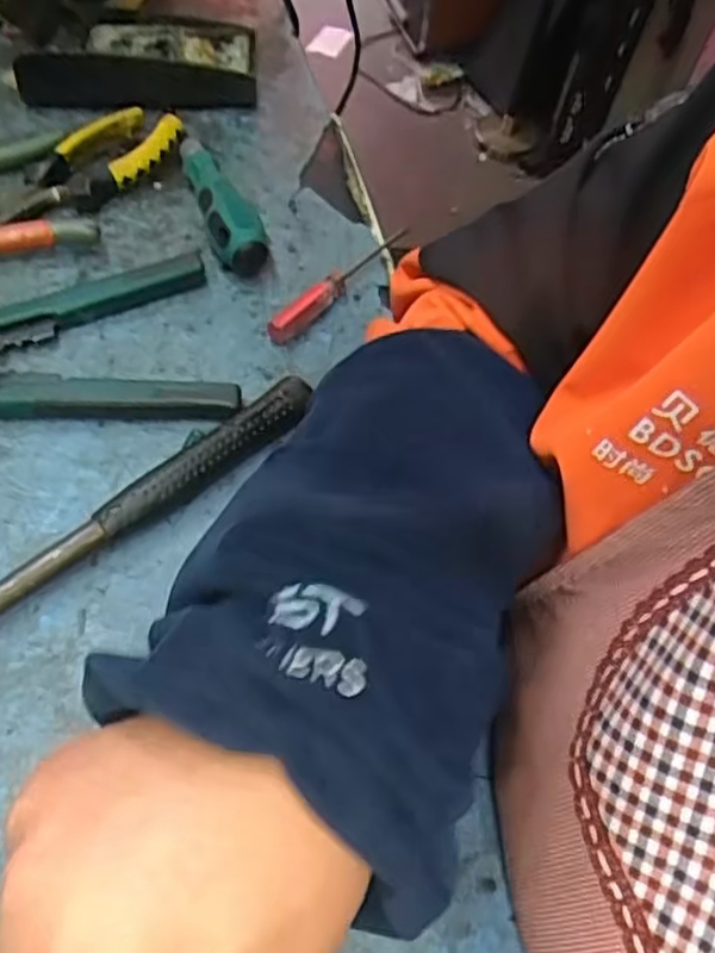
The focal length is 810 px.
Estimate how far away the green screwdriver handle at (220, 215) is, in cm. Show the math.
Endpoints: (195, 138), (247, 278)
Actual span ≈ 9.0 cm
Span in pixels = √((247 − 195)² + (278 − 138)²) = 149 px
Distance = focal length × actual span / span in pixels = 810 × 9.0 / 149 = 48.9 cm
